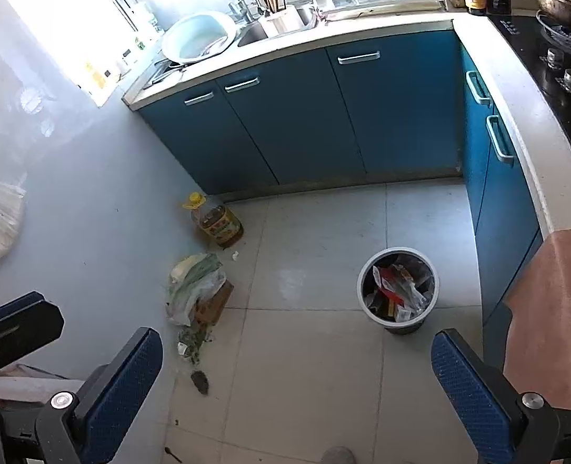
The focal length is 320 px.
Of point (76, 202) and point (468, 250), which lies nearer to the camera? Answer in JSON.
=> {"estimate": "point (76, 202)"}
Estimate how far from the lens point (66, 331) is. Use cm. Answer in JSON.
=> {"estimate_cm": 85.1}
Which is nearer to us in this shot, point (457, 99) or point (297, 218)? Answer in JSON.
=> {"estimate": "point (457, 99)"}
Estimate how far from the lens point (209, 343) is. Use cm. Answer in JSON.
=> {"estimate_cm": 135.3}
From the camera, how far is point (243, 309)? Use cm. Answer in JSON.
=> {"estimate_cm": 138.7}
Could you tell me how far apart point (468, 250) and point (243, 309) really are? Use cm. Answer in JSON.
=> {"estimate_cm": 97.2}
